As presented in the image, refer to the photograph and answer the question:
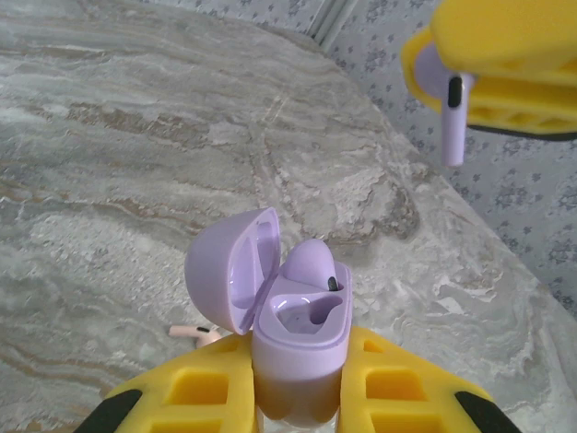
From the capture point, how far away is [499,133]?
0.12 m

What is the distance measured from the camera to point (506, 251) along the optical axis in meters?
0.52

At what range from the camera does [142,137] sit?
1.010 feet

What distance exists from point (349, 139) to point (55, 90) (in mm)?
341

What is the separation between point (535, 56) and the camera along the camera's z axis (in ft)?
0.24

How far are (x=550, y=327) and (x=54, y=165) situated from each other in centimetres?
56.0

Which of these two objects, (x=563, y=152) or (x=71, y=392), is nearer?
(x=71, y=392)

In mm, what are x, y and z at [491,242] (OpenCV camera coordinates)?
(292, 38, 514)

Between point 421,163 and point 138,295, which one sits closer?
point 138,295

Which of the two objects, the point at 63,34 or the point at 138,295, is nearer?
the point at 138,295

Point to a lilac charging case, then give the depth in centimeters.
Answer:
(300, 319), 8.3 centimeters

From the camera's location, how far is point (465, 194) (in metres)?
0.63

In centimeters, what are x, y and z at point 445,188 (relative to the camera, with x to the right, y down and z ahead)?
(24.2, -4.3, 55.5)

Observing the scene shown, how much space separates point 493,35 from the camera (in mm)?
77

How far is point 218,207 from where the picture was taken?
0.30 meters

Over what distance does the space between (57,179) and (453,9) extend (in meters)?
0.26

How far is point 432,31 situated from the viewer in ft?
0.28

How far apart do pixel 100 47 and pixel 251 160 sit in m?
0.19
